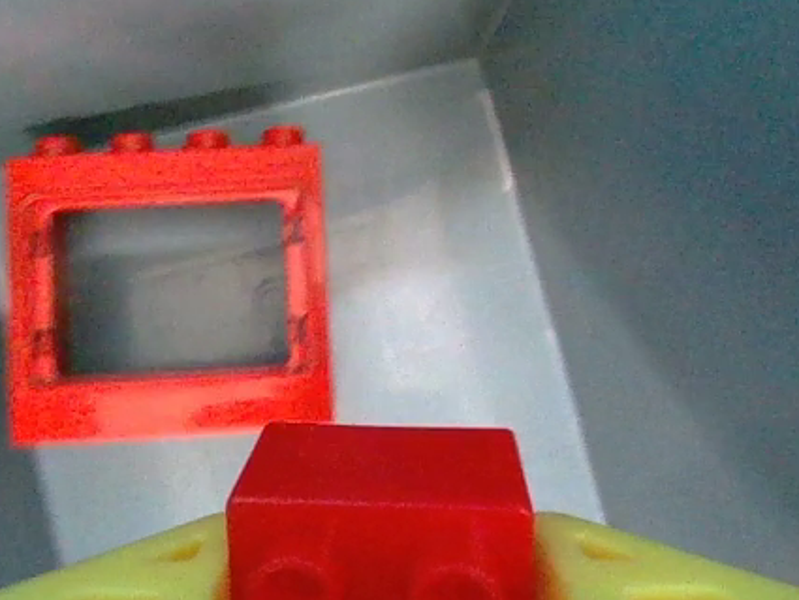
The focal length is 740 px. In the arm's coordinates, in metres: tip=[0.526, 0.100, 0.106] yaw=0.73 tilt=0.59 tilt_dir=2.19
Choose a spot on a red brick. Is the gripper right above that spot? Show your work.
Red brick: at (378, 540)
Going straight down, the gripper lands at: (387, 549)
Gap right in the picture ≈ -0.002 m
Gap up in the picture ≈ 0.005 m
Picture right, in the arm's axes = (cos(yaw), sin(yaw)) = (cos(0.73), sin(0.73)) = (0.745, 0.667)
Picture up, in the arm's axes = (-sin(yaw), cos(yaw)) = (-0.667, 0.745)
Move = gap right * picture right + gap up * picture up = -0.002 * (0.745, 0.667) + 0.005 * (-0.667, 0.745) = (-0.005, 0.002) m
New position = tip + move = (0.526, 0.100) + (-0.005, 0.002) = (0.521, 0.102) m
Distance to move = sqrt((-0.005)^2 + 0.002^2) = 0.005 m
Lined up (within 0.02 m)? 0.005 < 0.02, so yes
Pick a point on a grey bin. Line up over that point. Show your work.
Grey bin: at (675, 290)
Going straight down, the gripper lands at: (387, 549)
Gap right in the picture ≈ 0.050 m
Gap up in the picture ≈ 0.035 m
Picture right, in the arm's axes = (cos(yaw), sin(yaw)) = (cos(0.73), sin(0.73)) = (0.745, 0.667)
Picture up, in the arm's axes = (-sin(yaw), cos(yaw)) = (-0.667, 0.745)
Move = gap right * picture right + gap up * picture up = 0.050 * (0.745, 0.667) + 0.035 * (-0.667, 0.745) = (0.014, 0.059) m
New position = tip + move = (0.526, 0.100) + (0.014, 0.059) = (0.540, 0.159) m
Distance to move = sqrt(0.014^2 + 0.059^2) = 0.061 m
Lined up before the move (within 0.02 m)? 0.061 >= 0.02, so no
